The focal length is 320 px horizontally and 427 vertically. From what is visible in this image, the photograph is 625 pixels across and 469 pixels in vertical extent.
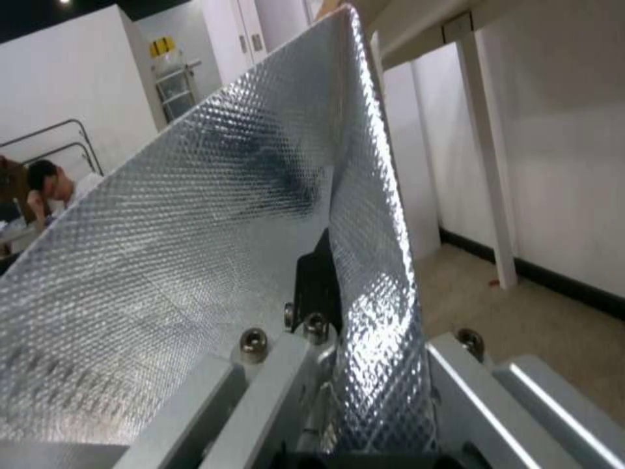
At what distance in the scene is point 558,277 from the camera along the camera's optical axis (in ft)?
3.196

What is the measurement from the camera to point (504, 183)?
1082 millimetres

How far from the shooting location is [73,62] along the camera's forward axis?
3.078m

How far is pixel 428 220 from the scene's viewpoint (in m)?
1.509

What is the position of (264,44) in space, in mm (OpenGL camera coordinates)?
(-187, 546, -1199)

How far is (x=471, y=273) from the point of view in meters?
1.276

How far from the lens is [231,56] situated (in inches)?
48.20

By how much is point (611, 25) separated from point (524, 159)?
1.123 ft

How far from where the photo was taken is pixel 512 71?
0.936 metres

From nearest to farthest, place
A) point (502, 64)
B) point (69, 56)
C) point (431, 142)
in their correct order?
1. point (502, 64)
2. point (431, 142)
3. point (69, 56)

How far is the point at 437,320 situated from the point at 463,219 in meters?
0.424

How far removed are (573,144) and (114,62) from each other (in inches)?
146.13

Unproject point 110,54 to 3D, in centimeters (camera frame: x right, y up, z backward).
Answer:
(-202.9, 136.0, -312.1)

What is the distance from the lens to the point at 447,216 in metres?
1.484

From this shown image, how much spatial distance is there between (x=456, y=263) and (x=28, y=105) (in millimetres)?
3935

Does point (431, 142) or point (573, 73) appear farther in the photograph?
point (431, 142)

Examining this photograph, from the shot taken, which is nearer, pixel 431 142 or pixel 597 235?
pixel 597 235

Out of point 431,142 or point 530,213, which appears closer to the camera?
point 530,213

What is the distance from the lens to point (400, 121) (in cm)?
139.2

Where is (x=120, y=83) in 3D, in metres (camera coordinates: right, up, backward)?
(-1.951, 1.156, -3.168)

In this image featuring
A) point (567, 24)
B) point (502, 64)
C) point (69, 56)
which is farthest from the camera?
point (69, 56)

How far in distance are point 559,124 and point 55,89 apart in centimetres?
400.1

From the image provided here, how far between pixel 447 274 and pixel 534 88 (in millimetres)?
629
